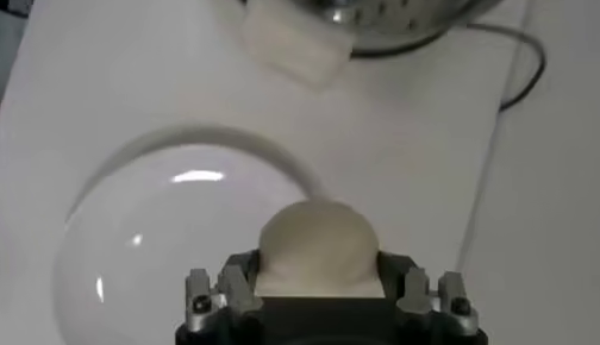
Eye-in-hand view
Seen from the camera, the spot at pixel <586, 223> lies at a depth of 58.1 cm.
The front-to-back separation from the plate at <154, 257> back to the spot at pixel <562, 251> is 11.9 cm.
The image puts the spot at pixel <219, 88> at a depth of 46.6 cm.
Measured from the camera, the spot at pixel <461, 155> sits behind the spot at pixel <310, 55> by 24.9 cm.
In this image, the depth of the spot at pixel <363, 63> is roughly 50.1 cm.
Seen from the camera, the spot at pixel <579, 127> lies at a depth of 57.2 cm.
